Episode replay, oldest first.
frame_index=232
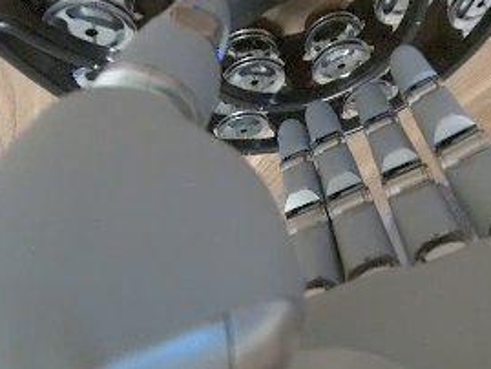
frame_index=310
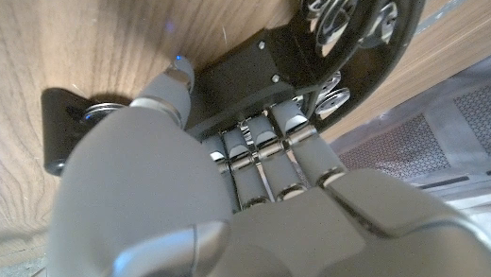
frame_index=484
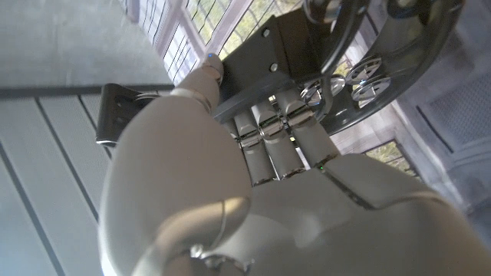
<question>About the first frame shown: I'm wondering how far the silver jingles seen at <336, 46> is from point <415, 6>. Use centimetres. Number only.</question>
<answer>4.9</answer>
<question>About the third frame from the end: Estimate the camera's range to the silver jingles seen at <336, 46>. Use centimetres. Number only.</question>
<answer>21.7</answer>
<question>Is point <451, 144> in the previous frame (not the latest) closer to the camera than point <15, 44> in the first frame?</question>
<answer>no</answer>
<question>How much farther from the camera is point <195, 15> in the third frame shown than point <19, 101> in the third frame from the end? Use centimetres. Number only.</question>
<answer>38.9</answer>
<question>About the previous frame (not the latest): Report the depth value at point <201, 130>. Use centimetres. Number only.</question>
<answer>12.1</answer>
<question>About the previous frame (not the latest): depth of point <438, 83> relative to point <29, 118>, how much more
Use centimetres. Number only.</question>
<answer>28.0</answer>
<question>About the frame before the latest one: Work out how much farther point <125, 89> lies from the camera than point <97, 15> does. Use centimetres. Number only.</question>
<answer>4.4</answer>
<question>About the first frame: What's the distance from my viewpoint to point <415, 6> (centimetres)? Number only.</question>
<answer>17.7</answer>
